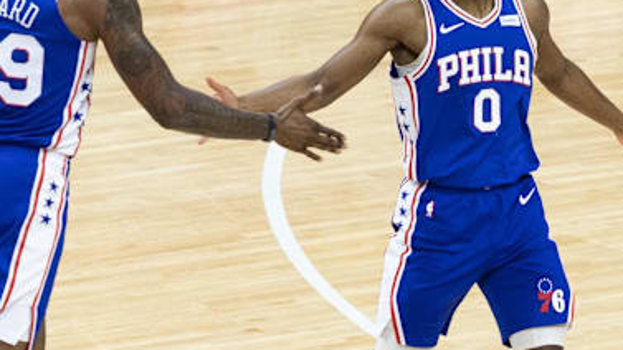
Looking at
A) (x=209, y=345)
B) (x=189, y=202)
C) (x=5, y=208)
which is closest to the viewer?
(x=5, y=208)

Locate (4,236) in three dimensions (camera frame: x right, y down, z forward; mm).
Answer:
(-801, 162, 10254)

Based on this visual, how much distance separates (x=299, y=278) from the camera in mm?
15014

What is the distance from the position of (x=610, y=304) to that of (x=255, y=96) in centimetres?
343

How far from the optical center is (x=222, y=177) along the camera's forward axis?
56.7 ft

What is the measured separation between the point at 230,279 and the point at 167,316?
653 mm

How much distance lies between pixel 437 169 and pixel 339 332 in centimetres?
335

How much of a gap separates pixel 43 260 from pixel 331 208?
20.3 ft

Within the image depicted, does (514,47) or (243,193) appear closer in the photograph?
(514,47)

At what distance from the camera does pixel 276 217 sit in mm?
16268

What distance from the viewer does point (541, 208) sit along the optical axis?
10960 mm

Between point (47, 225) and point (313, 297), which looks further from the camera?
point (313, 297)

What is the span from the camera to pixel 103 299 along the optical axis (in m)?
14.8

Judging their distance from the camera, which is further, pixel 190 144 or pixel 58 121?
pixel 190 144

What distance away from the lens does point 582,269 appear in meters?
14.9

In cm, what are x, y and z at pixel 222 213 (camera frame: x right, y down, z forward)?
(-37, 16, 1640)

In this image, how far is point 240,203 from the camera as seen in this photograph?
16.6 metres

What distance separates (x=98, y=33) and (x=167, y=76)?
248 millimetres

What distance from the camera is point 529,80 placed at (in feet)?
35.5

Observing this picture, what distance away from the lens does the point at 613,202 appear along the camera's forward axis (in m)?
16.3

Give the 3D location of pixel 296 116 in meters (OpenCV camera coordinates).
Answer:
(-0.04, -0.16, 10.75)

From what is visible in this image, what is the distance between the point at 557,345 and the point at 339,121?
25.4 ft

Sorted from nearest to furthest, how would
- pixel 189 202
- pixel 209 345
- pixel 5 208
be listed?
1. pixel 5 208
2. pixel 209 345
3. pixel 189 202
